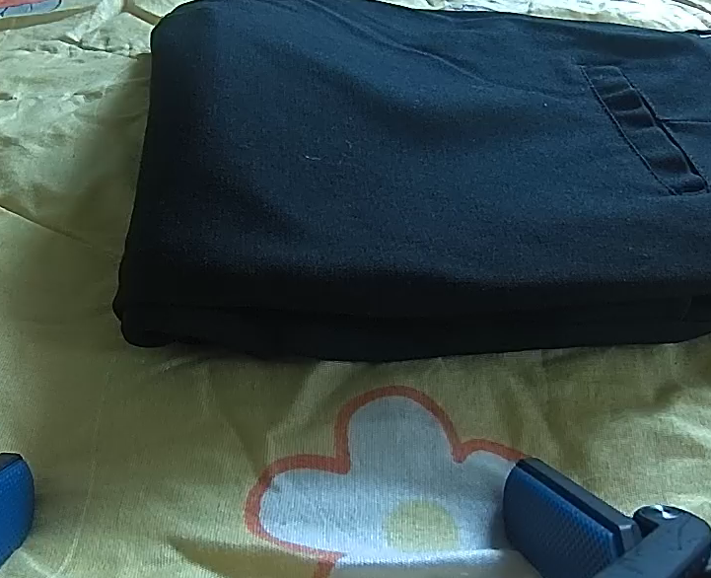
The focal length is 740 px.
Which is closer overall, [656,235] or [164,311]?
[164,311]

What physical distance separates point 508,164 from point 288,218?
7.3 centimetres

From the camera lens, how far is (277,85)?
0.652ft

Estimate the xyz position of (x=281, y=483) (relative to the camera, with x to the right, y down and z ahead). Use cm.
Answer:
(-1.5, 4.0, 14.8)

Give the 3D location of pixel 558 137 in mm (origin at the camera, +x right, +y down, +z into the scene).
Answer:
(66, -48, 228)

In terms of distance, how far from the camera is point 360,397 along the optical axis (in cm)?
16.6

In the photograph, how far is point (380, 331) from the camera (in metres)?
0.171

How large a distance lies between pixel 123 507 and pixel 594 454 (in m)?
0.104

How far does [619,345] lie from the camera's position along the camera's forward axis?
0.187 m

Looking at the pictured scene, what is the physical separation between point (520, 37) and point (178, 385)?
0.675 feet

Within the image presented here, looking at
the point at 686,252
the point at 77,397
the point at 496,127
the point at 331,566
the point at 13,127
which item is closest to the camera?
the point at 331,566

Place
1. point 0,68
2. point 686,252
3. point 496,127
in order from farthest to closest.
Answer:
1. point 0,68
2. point 496,127
3. point 686,252

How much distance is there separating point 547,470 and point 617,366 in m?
0.054

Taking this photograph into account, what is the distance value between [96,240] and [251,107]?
62mm

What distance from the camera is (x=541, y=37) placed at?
0.948 feet

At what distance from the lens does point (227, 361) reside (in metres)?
0.170

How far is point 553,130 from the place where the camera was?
0.231 metres

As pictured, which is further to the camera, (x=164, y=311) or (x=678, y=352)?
(x=678, y=352)

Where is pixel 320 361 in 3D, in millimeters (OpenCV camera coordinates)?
(-8, 17, 172)

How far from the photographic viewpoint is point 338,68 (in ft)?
0.711

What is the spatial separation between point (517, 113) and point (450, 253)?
0.277ft

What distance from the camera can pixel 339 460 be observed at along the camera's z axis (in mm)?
153

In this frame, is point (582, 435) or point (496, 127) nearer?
point (582, 435)
